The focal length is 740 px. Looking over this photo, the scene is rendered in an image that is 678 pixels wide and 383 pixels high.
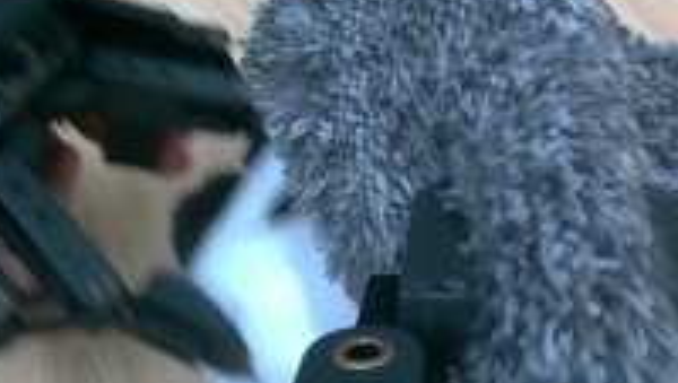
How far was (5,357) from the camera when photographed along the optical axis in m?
0.303

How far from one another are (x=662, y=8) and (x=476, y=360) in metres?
0.275

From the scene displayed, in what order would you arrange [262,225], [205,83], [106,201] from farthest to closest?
[106,201] → [205,83] → [262,225]

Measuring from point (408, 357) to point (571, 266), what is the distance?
0.76 inches

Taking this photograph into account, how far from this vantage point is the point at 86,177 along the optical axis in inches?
13.28

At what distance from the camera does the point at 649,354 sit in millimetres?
68

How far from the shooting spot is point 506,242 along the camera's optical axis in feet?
0.265

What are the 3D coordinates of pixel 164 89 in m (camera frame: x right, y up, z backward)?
(-0.050, 0.030, -0.230)

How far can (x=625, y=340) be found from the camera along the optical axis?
0.224 feet

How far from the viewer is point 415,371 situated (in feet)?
0.228

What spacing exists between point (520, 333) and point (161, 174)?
210 mm

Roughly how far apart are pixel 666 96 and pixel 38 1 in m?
0.147

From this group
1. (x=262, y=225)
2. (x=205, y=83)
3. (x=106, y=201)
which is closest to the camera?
(x=262, y=225)

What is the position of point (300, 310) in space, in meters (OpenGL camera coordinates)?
(-0.009, -0.029, -0.185)

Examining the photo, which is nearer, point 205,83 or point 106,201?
point 205,83

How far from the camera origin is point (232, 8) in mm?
369

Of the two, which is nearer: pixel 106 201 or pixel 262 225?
pixel 262 225

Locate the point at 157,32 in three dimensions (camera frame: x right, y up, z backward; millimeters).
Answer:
(-53, 48, -237)

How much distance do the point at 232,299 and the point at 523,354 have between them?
5.16 inches

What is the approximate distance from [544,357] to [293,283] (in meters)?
0.122

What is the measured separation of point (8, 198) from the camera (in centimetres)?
19.5

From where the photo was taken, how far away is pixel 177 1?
1.251 ft
